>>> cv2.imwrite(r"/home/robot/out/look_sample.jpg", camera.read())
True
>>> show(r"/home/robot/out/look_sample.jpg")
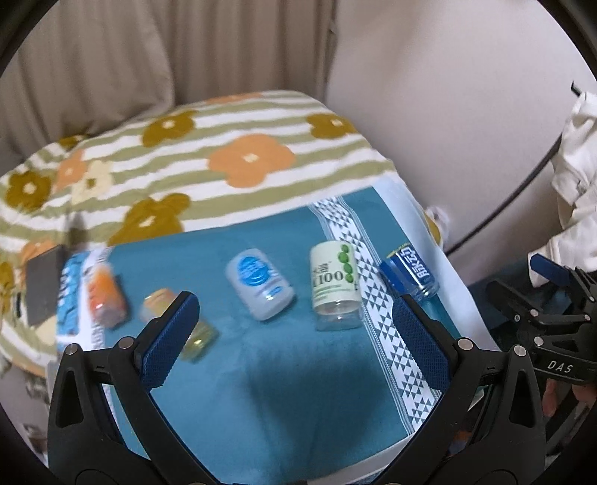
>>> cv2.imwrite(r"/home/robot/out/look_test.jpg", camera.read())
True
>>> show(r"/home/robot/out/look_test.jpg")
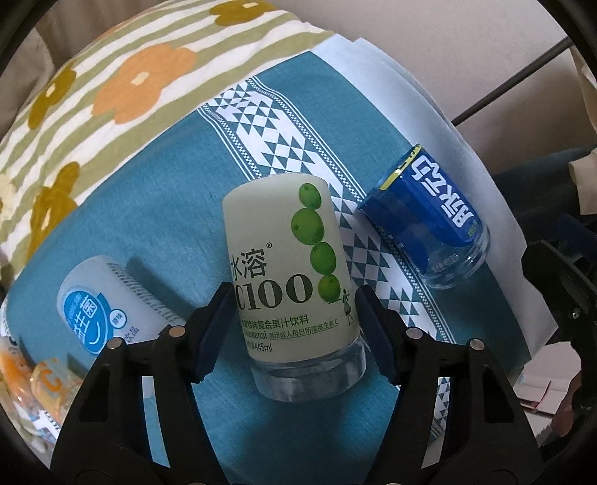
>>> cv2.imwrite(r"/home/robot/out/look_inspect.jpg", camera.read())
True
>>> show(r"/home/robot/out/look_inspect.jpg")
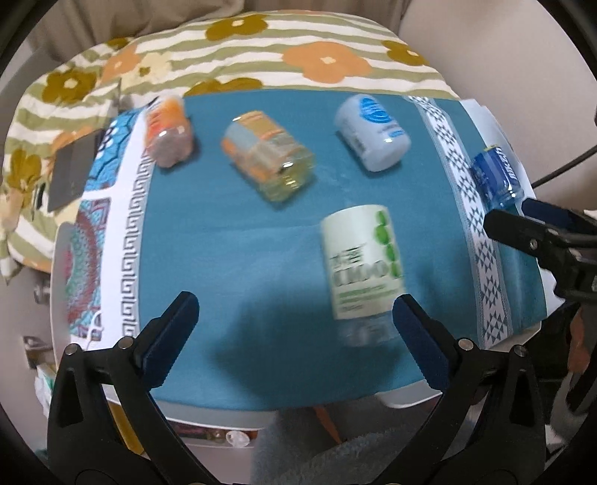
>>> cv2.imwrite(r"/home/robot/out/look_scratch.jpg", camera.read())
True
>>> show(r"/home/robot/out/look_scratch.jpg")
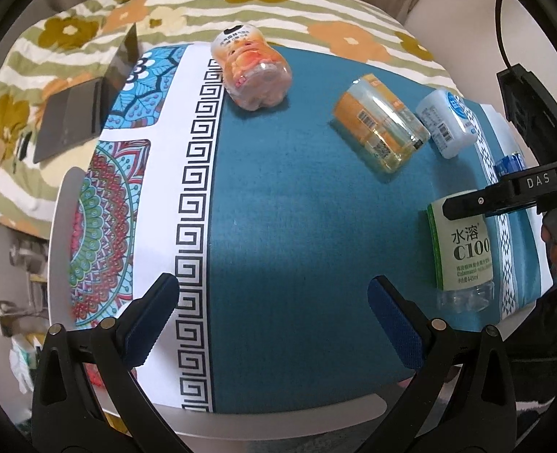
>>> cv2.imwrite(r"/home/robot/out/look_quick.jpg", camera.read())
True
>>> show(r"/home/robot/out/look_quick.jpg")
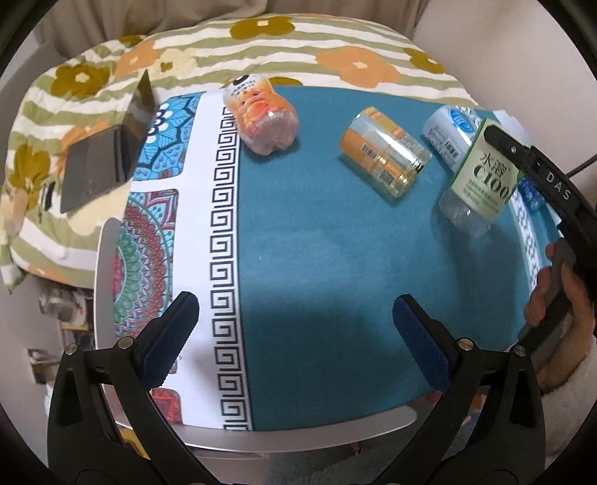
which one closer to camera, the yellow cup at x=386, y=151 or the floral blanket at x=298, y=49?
yellow cup

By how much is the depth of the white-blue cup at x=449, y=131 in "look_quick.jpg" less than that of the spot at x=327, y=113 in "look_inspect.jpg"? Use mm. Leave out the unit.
72

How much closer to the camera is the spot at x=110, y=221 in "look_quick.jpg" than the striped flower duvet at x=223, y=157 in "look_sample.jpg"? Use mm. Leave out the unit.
586

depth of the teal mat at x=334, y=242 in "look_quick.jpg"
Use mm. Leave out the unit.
208

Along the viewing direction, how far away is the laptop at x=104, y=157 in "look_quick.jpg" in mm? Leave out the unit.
444

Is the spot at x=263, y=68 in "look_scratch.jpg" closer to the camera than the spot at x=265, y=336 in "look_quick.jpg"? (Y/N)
Y

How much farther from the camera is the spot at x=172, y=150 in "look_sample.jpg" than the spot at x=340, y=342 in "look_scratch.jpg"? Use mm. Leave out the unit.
599

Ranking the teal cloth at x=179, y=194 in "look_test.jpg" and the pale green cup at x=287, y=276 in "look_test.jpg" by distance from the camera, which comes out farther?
teal cloth

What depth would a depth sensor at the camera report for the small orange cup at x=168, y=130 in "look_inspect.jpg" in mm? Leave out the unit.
198

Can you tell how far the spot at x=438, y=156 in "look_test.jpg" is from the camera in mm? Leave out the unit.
161

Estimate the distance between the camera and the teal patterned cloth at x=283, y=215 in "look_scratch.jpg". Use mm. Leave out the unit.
177

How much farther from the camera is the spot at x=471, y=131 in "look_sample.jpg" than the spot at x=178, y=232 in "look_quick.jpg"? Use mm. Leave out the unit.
342

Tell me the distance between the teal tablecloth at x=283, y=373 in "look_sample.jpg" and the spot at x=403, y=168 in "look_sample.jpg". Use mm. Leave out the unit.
923

